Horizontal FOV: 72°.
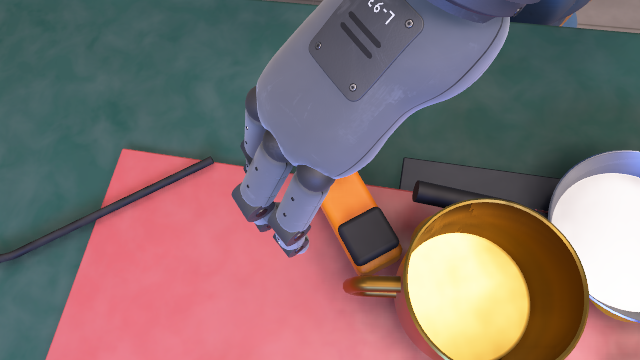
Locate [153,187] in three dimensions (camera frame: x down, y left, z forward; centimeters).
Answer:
(0.9, 19.3, 51.0)

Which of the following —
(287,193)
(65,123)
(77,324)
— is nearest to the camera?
(287,193)

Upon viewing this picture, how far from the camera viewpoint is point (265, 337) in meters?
0.450

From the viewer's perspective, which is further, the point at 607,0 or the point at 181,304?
the point at 607,0

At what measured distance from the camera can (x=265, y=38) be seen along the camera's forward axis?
585mm

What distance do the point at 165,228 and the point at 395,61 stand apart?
0.407m

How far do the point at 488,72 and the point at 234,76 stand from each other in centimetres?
31.8

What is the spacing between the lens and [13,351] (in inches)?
18.69

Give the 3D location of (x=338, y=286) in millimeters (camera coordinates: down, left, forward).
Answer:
(111, -19, 460)

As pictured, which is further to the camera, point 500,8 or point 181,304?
point 181,304

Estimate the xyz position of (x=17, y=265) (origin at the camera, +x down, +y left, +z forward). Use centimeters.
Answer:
(9.9, 34.9, 50.8)

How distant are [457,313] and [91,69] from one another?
1.804ft

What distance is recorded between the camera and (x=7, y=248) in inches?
20.33

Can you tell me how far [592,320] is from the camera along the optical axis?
42.7 centimetres

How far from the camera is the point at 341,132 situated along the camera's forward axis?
0.580 ft

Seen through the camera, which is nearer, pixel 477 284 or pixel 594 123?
pixel 477 284

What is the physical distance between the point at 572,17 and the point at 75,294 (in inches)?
40.56

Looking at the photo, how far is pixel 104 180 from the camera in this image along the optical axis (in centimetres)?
53.5

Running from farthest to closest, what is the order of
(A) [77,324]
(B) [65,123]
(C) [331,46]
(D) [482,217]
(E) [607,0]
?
(E) [607,0] > (B) [65,123] > (A) [77,324] > (D) [482,217] > (C) [331,46]

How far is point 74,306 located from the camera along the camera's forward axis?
0.479m

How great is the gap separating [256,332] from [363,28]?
14.46 inches

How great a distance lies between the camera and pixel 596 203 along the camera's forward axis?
0.459 meters

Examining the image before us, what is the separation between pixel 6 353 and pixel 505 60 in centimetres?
66.1
